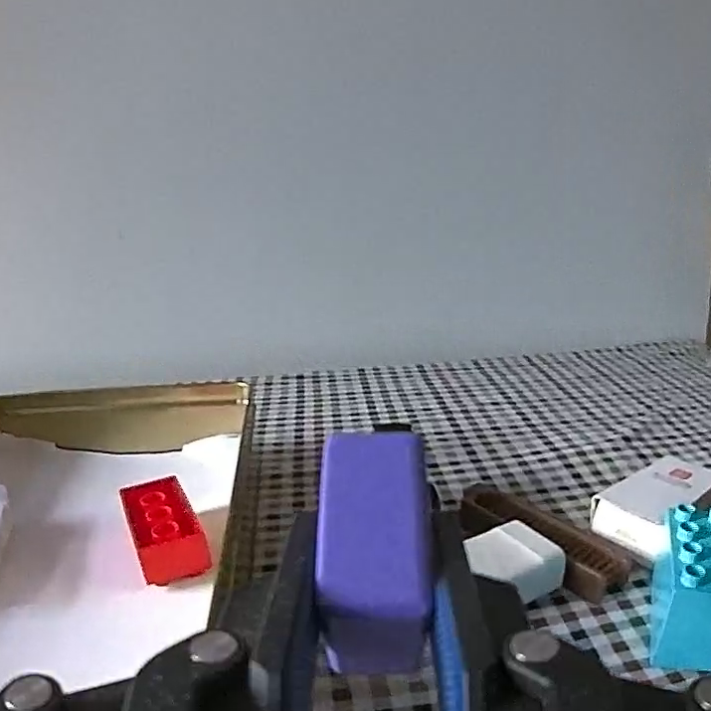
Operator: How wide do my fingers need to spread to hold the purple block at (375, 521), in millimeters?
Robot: 19 millimeters
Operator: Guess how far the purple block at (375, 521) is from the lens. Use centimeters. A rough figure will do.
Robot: 10 centimeters
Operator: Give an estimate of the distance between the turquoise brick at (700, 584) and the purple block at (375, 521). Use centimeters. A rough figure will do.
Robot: 15 centimeters
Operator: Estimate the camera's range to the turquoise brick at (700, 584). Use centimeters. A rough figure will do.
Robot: 18 centimeters
